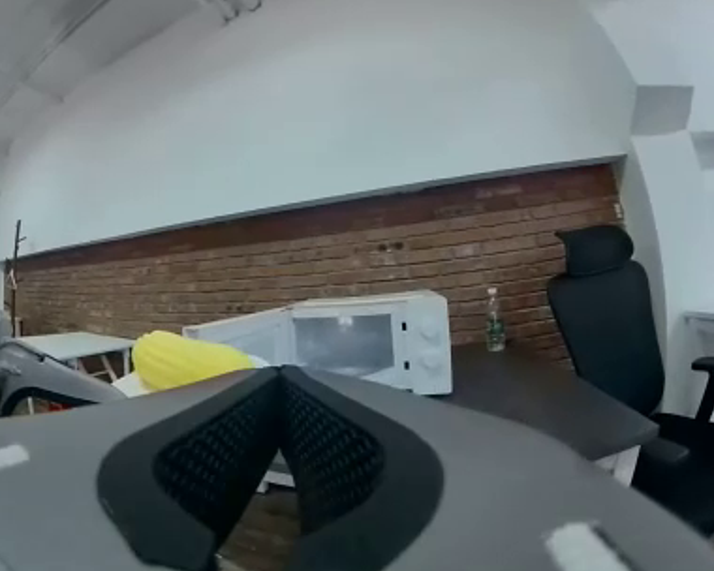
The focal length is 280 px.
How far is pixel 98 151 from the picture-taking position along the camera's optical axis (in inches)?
53.15

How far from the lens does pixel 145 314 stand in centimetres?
145.4

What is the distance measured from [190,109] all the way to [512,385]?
1892mm

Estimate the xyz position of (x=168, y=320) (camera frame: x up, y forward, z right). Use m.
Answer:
(-0.243, 1.425, -1.072)

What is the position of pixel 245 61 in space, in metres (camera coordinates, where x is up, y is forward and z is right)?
(1.223, 1.160, -0.560)

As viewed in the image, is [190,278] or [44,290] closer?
[190,278]

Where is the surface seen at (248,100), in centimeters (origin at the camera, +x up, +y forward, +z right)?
(93.5, 116.5, -51.6)

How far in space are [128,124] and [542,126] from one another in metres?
2.356

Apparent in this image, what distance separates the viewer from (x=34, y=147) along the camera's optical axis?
1.556 m

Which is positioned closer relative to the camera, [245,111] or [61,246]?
[245,111]

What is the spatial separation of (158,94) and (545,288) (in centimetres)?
237.3

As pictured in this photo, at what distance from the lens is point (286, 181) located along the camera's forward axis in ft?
3.786

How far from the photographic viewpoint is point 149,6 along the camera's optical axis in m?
1.044

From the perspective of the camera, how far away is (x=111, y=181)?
4.363ft

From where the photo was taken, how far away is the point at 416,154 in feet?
3.522

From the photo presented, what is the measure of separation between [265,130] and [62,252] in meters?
2.194

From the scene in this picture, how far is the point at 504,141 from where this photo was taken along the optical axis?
1.022 m

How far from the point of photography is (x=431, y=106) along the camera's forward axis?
105.2 centimetres

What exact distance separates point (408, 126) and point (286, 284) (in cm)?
88.3

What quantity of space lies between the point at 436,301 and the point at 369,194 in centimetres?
61.7

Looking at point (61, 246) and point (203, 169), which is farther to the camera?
point (61, 246)
